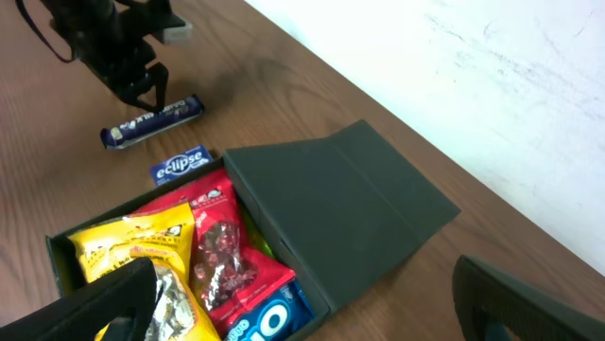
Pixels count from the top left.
Supposing the image were spun a quarter turn twice, would the yellow packet at (154, 236) lie to the right or left of the lid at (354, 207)? right
Reading the photo row by row from the top, which of the red snack packet at (236, 278) or the lid would you reach first? the lid
If the red snack packet at (236, 278) and the lid were packed into a tray keeping their left-to-right order from the photo, which end would the lid go in, right or left? right
If the image is read out row by row starting from the top, is the lid reached before the red snack packet at (236, 278)? yes
